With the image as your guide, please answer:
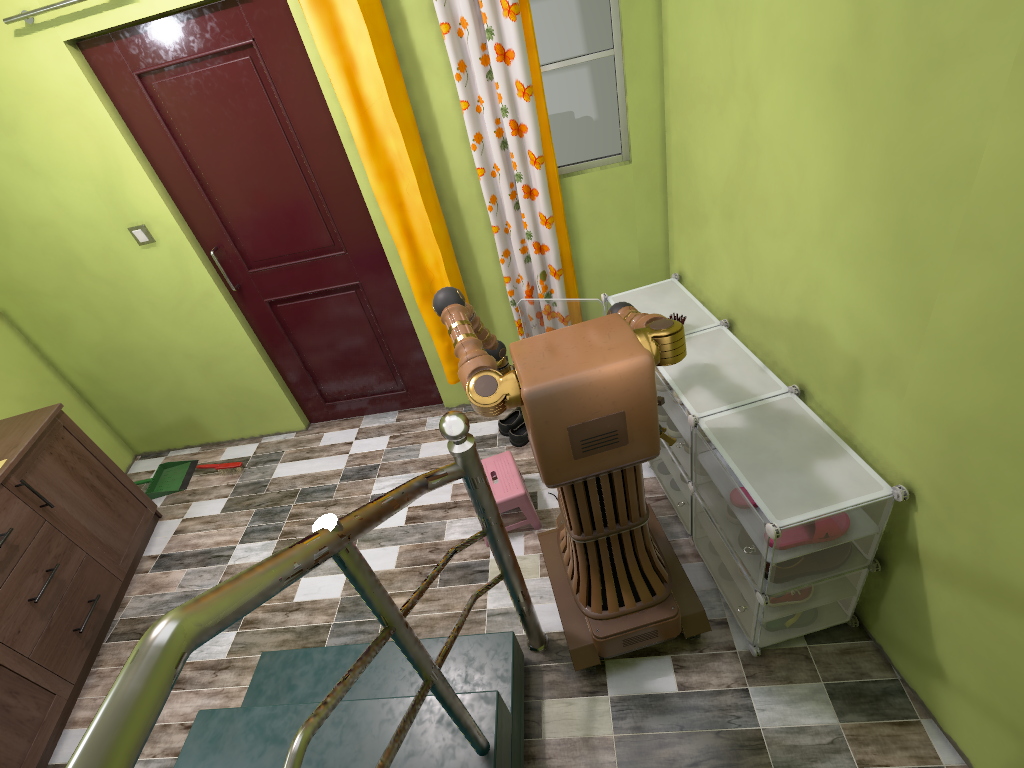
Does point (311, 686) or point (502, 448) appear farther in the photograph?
point (502, 448)

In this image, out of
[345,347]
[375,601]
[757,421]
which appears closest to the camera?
[375,601]

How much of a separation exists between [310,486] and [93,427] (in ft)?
4.685

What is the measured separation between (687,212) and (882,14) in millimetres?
1075

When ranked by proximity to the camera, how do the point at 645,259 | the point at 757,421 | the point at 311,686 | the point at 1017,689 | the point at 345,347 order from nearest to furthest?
the point at 1017,689 → the point at 757,421 → the point at 311,686 → the point at 645,259 → the point at 345,347

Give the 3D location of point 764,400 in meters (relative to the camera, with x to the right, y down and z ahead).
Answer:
(0.789, 0.052, 1.630)

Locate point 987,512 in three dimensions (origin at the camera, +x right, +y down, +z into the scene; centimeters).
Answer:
(99.3, 26.8, 108.9)

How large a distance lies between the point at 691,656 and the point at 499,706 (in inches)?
27.56

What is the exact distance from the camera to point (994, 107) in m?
0.853

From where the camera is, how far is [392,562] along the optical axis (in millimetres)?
2265

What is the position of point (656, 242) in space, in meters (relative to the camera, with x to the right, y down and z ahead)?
(0.651, -0.638, 2.350)

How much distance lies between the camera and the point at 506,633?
1729 mm

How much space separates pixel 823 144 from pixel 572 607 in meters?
1.548

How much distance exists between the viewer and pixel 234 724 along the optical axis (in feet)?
4.941

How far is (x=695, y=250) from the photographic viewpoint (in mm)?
2103

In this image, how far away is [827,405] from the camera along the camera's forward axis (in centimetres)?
152.9

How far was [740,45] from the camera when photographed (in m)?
1.451

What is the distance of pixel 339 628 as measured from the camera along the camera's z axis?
2.074 metres

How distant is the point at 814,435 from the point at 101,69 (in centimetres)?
285.2

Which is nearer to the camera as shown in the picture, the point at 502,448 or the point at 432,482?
the point at 432,482

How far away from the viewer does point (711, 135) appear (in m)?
1.735

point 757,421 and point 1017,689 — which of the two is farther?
point 757,421

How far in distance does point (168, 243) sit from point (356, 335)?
927 millimetres
